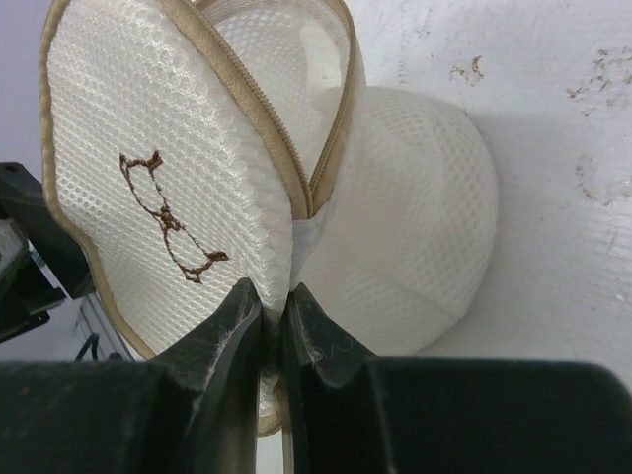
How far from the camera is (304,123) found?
0.491 feet

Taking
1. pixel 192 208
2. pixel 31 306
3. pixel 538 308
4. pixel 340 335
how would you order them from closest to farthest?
pixel 340 335 → pixel 192 208 → pixel 538 308 → pixel 31 306

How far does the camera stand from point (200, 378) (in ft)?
0.212

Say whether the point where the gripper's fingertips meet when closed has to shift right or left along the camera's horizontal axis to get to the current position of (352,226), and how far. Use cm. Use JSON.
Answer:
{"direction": "right", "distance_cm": 3.0}

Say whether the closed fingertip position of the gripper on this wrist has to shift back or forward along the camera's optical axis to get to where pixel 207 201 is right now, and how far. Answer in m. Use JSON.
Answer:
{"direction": "back", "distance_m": 0.025}

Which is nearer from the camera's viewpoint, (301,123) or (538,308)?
(301,123)

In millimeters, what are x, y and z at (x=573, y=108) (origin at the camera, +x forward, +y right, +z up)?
(199, 114, 57)

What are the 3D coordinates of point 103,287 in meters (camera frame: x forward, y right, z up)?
(0.198, -0.102, -0.024)

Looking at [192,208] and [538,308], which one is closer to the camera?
[192,208]

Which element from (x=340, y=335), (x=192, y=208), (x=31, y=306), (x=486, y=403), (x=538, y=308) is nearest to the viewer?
(x=486, y=403)

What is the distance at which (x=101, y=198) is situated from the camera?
0.558 feet

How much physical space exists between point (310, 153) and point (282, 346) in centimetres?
6.3

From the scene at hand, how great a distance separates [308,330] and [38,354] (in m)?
0.741

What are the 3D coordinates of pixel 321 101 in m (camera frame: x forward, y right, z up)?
(0.148, 0.002, 0.047)

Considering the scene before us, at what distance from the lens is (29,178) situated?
247 mm

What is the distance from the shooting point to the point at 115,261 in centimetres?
18.7

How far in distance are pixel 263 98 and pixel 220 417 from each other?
0.076 metres

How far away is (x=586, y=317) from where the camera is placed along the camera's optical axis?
0.182 metres

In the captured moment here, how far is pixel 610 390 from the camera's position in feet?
0.114

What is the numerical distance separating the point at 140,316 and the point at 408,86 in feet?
0.669

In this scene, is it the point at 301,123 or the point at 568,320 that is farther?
the point at 568,320

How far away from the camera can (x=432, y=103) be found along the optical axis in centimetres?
24.0

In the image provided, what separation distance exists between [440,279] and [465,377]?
170mm

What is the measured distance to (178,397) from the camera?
0.040 metres

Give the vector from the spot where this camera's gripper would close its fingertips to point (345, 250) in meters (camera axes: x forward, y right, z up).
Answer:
(0.022, 0.027, 0.013)

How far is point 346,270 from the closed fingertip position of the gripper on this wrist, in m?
0.037

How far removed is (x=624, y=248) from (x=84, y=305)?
700mm
